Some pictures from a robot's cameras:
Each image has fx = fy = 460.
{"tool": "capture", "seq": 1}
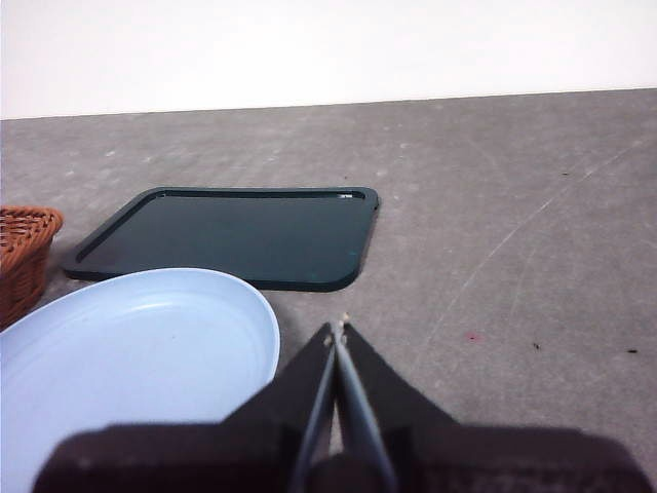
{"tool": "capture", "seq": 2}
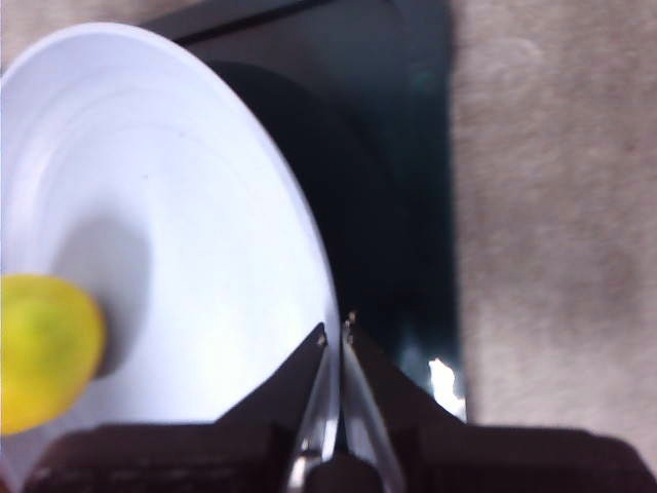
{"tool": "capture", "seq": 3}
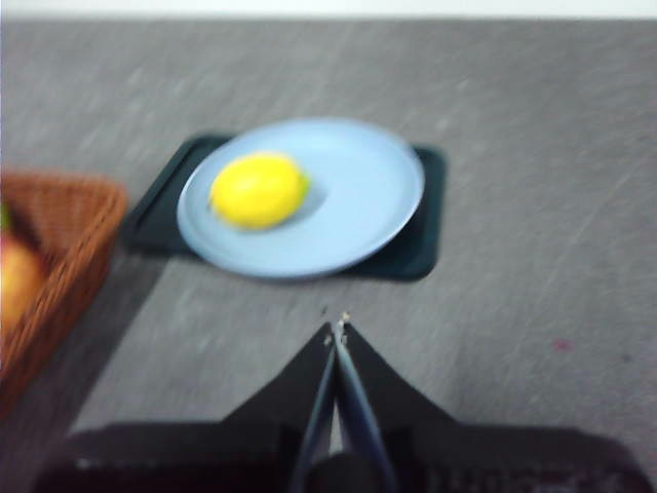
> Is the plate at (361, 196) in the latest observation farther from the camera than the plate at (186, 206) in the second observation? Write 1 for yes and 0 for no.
1
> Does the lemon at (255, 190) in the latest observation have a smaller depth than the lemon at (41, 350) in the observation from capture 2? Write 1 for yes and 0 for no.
0
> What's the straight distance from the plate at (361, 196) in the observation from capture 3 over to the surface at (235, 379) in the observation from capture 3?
18.5 cm
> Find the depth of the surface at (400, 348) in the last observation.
30.9 cm
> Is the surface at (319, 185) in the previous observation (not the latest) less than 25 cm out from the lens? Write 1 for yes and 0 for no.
1
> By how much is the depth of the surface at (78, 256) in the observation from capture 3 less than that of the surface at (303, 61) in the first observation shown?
44.4 cm
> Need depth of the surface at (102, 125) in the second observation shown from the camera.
17.5 cm
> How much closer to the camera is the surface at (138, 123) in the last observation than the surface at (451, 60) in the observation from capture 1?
15.9 cm
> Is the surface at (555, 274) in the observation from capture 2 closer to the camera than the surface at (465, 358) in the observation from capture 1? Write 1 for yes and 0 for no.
1
